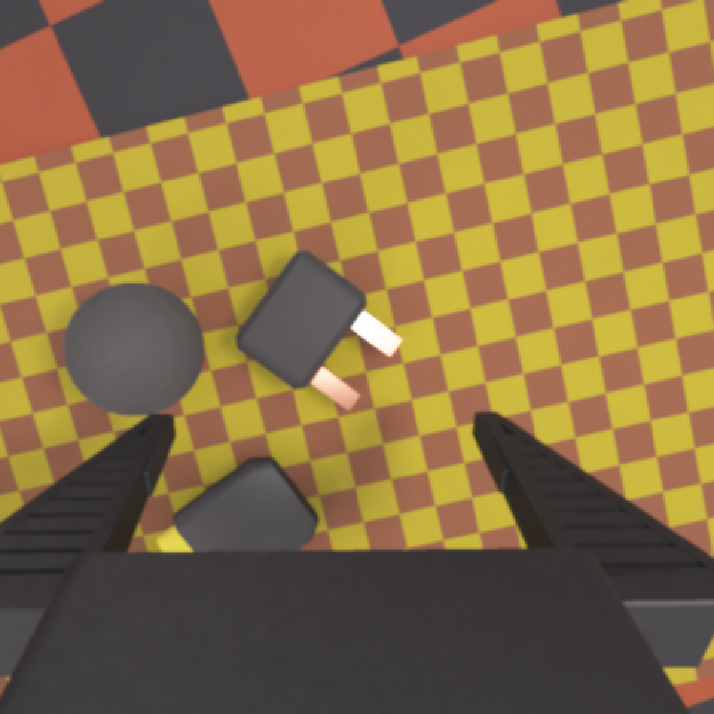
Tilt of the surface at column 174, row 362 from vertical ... 39°
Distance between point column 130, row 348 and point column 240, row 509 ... 6.7 centimetres
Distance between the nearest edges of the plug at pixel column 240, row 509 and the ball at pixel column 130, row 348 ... 3.1 centimetres
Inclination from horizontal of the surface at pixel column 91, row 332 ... 25°
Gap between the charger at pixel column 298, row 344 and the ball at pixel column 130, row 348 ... 1.0 centimetres
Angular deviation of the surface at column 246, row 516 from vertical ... 90°
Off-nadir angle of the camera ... 7°
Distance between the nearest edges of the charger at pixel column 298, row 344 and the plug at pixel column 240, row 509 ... 2.5 centimetres
